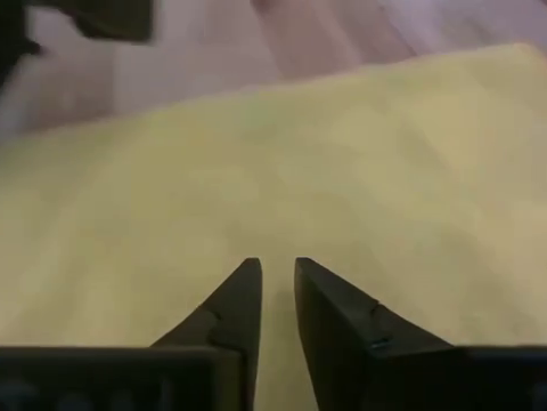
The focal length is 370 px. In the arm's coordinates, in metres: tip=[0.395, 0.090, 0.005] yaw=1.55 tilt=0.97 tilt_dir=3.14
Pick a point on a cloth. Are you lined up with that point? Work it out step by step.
Cloth: at (277, 274)
Where the gripper would land if it went straight down: (274, 297)
Error right in the picture ≈ 0.002 m
Error up in the picture ≈ 0.008 m
Picture right, in the arm's axes = (cos(yaw), sin(yaw)) = (cos(1.55), sin(1.55)) = (0.021, 1.000)
Picture up, in the arm's axes = (-sin(yaw), cos(yaw)) = (-1.000, 0.021)
Move = error right · picture right + error up · picture up = 0.002 · (0.021, 1.000) + 0.008 · (-1.000, 0.021) = (-0.008, 0.002) m
Goal = tip + move = (0.395, 0.090) + (-0.008, 0.002) = (0.387, 0.092) m
Length of the move = √((-0.008)² + 0.002²) = 0.008 m
Lined up (within 0.02 m)? 0.008 < 0.02, so yes
